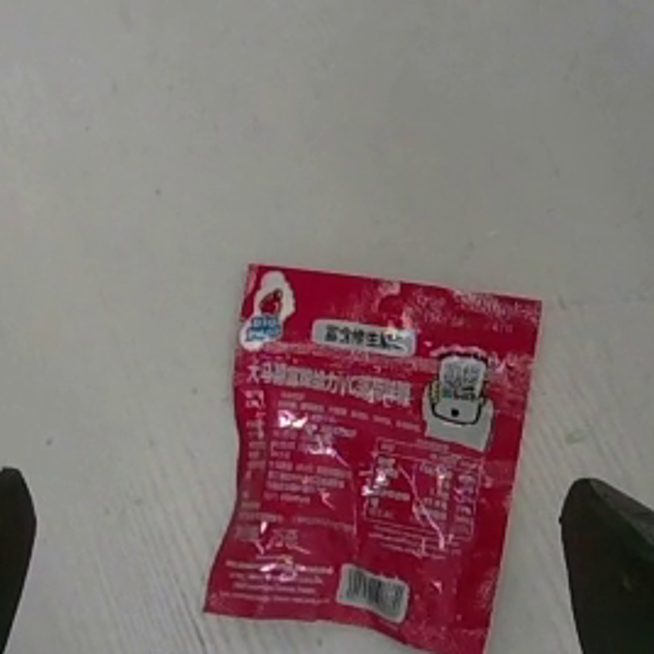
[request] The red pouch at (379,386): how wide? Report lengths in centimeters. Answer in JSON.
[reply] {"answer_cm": 8.3}
